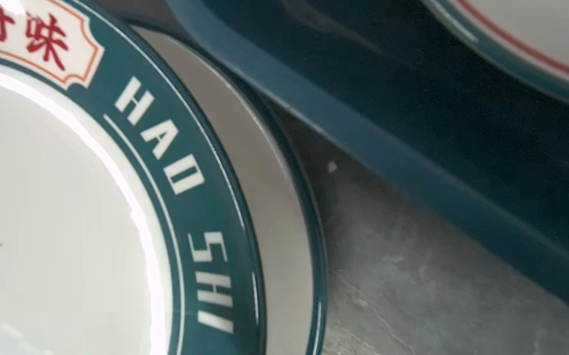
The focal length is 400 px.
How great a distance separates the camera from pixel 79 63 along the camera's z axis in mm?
102

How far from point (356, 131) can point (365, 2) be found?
78 mm

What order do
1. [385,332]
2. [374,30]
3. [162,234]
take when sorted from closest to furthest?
[162,234], [374,30], [385,332]

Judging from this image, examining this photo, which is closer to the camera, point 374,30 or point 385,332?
point 374,30

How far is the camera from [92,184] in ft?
0.376

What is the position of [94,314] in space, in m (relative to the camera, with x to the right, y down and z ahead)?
(-0.061, 0.042, 0.120)

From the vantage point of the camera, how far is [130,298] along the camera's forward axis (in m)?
0.120

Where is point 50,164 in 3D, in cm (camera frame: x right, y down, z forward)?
(-7.4, -0.3, 11.2)

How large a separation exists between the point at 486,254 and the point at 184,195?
4.43 inches

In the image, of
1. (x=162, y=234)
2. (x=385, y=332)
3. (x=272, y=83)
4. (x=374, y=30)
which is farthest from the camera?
(x=385, y=332)

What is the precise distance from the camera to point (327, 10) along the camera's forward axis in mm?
153

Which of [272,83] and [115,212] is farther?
[115,212]

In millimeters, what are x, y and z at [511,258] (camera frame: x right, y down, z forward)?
(42, 15, 93)

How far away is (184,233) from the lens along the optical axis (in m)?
0.113

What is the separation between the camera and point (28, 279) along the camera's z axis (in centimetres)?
11.7

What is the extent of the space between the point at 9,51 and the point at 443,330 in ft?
0.581

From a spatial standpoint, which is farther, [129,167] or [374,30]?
[374,30]

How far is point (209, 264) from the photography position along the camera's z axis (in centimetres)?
11.3

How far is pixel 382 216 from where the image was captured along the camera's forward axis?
16.9cm

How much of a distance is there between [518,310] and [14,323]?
0.173 metres

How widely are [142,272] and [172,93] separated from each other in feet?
0.177

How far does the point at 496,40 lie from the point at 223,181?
8.3 cm

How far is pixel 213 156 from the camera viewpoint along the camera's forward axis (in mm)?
105
